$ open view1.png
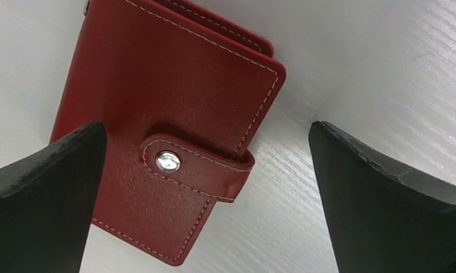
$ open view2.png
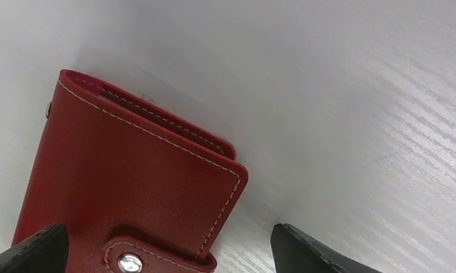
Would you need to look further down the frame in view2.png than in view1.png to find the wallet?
yes
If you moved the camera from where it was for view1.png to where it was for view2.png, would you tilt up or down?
up
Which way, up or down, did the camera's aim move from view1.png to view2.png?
up
